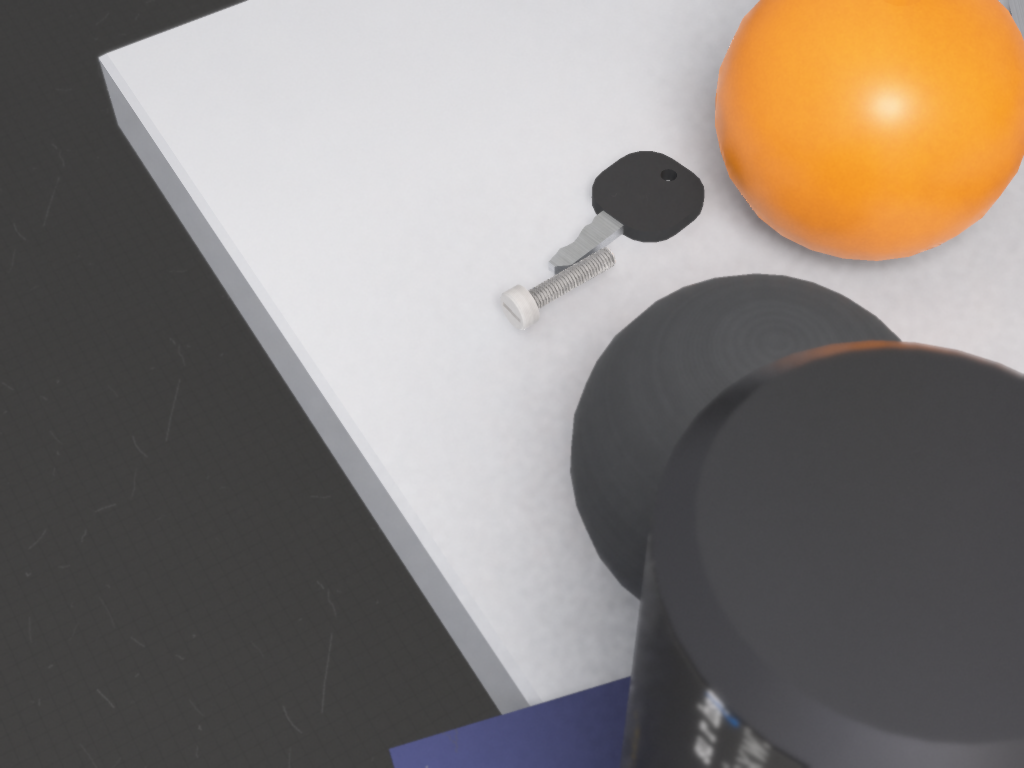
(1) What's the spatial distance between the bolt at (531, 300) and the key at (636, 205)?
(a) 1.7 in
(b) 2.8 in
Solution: a
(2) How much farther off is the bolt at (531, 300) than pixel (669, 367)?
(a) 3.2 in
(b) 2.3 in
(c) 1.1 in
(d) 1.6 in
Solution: a
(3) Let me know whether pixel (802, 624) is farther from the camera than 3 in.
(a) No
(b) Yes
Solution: b
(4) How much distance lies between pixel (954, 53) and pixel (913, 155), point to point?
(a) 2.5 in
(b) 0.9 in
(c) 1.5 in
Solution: b
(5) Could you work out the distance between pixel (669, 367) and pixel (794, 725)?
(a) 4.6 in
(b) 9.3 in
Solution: a
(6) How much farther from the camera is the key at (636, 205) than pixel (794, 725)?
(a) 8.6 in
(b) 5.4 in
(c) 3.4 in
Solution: a
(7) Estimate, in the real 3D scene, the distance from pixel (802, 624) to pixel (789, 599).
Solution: 0.1 in.
